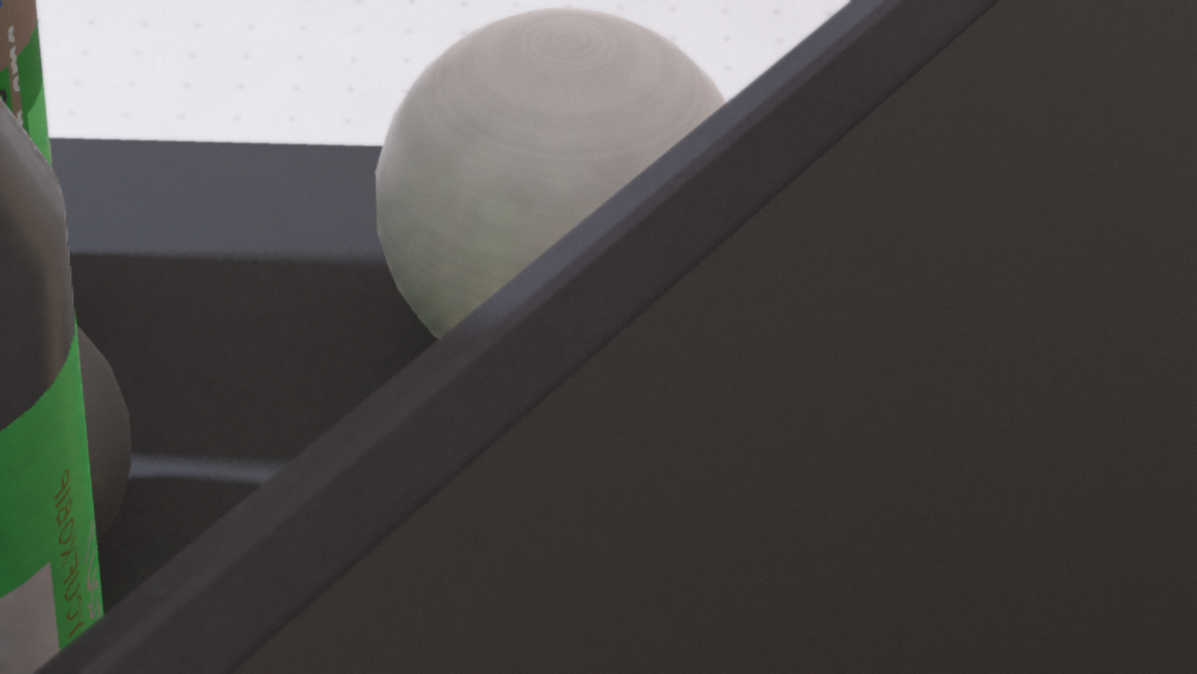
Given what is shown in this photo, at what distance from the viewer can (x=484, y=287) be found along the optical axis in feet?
1.83

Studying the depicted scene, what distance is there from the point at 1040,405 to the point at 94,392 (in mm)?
207

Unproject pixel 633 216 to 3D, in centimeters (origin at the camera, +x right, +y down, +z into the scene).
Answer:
(0.4, -1.3, 32.0)

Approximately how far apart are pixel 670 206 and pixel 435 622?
0.06 m

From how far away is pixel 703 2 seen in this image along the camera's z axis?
6.228ft

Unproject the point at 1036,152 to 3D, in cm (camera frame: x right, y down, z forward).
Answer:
(5.3, -2.2, 37.3)

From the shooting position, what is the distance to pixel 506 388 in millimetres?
304

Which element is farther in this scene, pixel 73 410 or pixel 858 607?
pixel 73 410

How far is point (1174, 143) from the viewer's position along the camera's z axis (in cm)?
39.6

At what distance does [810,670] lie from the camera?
13.27 inches

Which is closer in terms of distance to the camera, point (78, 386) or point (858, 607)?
point (858, 607)

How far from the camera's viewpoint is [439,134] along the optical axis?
1.839ft

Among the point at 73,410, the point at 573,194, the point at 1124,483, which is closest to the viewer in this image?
the point at 1124,483

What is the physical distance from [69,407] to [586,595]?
135 millimetres

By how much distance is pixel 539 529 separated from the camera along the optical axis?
0.31 m

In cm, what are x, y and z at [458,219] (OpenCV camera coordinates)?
(-2.5, -2.1, 55.6)

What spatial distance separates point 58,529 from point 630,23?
0.617 feet

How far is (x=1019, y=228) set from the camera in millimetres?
369

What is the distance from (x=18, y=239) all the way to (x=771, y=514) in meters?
0.12

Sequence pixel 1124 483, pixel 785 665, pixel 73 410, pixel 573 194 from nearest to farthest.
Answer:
pixel 785 665
pixel 1124 483
pixel 73 410
pixel 573 194

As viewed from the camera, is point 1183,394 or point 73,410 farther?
point 73,410

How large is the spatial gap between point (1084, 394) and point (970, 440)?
2.5 centimetres

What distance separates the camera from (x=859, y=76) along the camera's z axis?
34.8 centimetres
